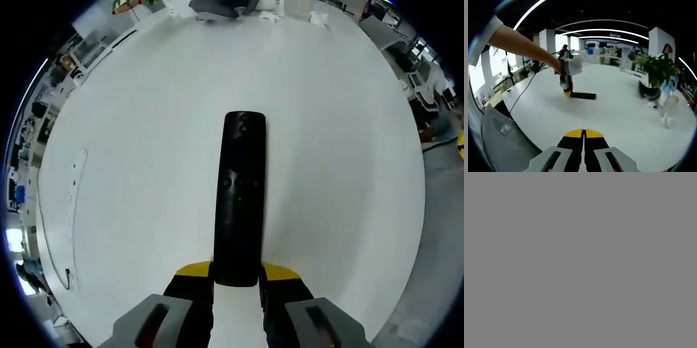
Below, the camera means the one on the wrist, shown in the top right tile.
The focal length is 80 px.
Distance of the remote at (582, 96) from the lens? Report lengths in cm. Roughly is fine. 39 centimeters
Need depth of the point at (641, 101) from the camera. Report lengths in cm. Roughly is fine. 34 centimeters
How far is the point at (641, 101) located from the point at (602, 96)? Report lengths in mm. 246 millimeters
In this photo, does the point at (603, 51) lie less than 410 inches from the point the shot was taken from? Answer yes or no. yes
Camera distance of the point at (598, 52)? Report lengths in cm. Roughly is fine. 313 centimeters
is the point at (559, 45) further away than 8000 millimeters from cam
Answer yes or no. no
